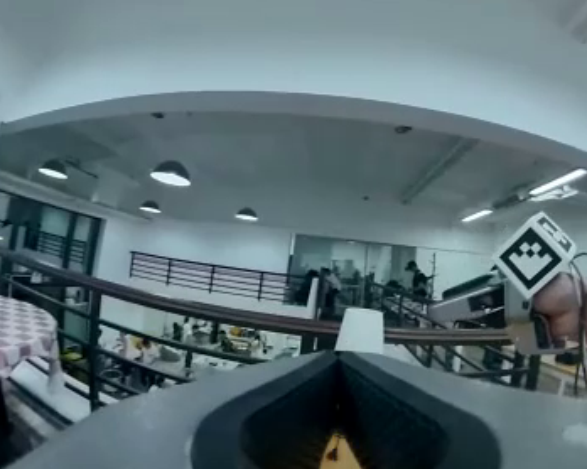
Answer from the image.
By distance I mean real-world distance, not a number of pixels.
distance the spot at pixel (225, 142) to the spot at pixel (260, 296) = 381cm
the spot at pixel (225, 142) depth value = 476cm
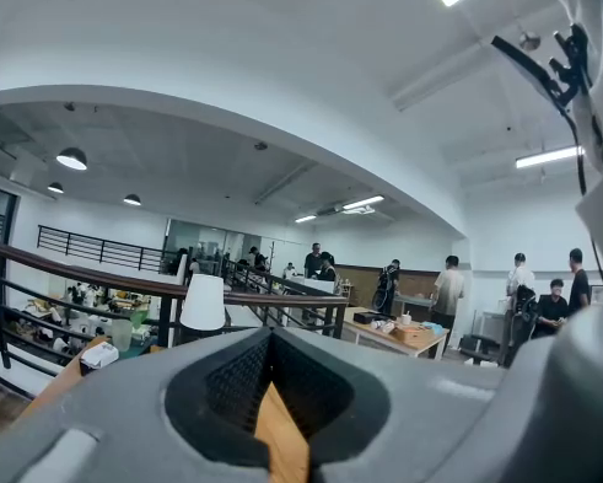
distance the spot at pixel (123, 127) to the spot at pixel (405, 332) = 543cm
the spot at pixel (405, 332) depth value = 126cm
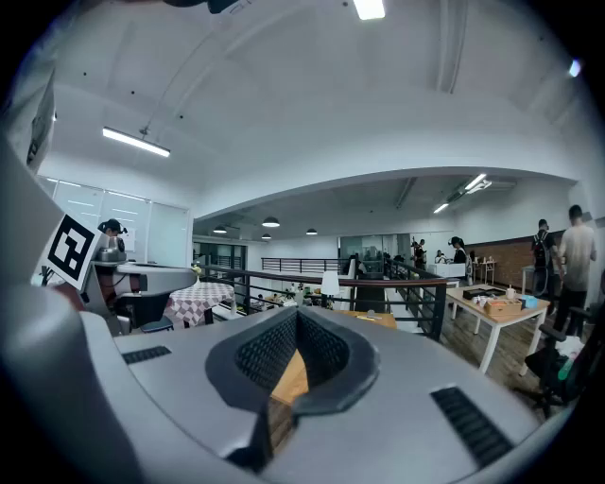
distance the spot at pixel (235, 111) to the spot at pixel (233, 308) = 336cm
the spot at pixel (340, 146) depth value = 162cm
